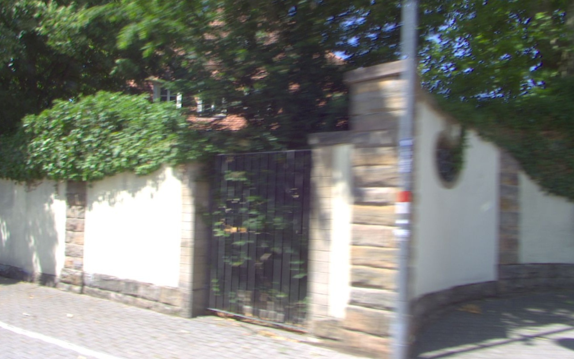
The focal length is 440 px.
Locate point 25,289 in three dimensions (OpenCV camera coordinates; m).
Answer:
(-4.55, 1.83, 7.13)

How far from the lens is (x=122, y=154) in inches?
250

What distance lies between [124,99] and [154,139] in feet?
5.28

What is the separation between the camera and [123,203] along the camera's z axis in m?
6.60

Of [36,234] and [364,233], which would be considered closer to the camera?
[364,233]

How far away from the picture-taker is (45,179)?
7.80m

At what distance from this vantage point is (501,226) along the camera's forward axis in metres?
7.42

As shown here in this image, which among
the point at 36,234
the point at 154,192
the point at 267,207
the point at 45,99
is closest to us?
the point at 267,207

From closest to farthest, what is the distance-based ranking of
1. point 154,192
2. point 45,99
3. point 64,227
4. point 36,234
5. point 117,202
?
point 154,192
point 117,202
point 64,227
point 36,234
point 45,99

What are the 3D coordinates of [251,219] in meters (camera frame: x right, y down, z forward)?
(-0.48, 0.51, 5.67)

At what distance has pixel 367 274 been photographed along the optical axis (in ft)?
14.5

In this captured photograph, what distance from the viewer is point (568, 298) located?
24.4 feet

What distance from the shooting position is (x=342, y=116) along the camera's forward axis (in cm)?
543

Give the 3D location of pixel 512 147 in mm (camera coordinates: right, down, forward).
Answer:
(3710, -496, 7597)

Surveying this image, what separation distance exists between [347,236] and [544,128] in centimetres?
539

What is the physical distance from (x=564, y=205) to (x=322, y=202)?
18.6 ft

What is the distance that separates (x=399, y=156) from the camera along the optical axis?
14.4 feet

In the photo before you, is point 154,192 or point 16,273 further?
point 16,273

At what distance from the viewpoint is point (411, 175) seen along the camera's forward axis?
4.30 m

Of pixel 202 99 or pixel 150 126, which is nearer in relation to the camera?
pixel 202 99

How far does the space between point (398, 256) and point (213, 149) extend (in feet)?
9.75

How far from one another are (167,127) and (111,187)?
1463 millimetres

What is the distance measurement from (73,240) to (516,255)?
7504 mm
